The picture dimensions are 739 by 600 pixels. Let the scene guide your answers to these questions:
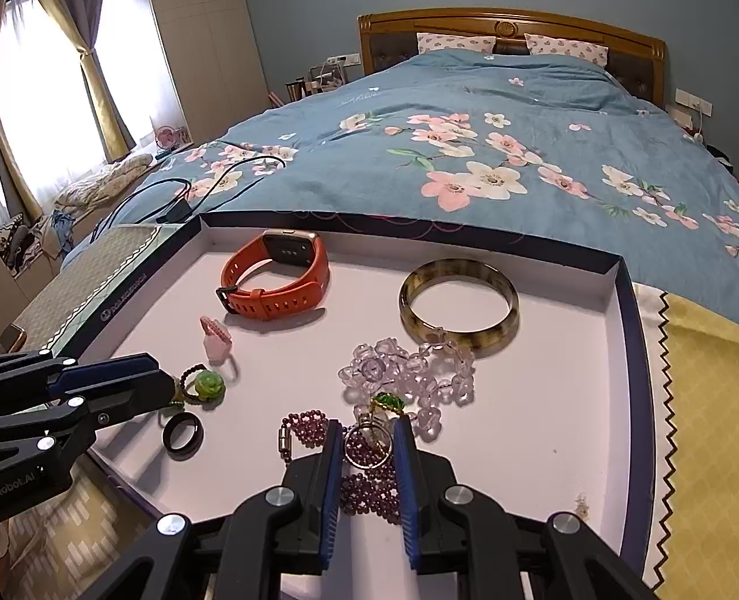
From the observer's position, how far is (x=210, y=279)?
0.237 metres

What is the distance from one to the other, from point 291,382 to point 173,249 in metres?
0.162

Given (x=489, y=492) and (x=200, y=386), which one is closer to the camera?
(x=489, y=492)

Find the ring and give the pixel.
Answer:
(368, 447)

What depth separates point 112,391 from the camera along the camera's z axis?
0.117 meters

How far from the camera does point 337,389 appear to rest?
153 millimetres

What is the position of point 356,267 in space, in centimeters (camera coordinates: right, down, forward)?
(-0.8, -2.0, 21.8)

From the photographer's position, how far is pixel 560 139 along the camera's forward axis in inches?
25.78

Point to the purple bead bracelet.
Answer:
[363,491]

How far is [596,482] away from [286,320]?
0.170 m

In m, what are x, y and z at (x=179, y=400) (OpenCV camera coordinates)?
(-0.097, 0.049, 0.156)

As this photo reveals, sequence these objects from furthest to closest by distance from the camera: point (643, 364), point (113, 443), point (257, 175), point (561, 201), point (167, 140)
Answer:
point (167, 140) → point (257, 175) → point (561, 201) → point (113, 443) → point (643, 364)

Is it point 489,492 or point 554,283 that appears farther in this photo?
point 554,283

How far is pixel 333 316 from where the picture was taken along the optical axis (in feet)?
0.616

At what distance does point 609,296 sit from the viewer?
0.161 metres

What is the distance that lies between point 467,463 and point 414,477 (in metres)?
0.047

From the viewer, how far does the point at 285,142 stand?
2.897 feet

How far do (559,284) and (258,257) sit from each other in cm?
18.7

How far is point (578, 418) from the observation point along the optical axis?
0.409 feet
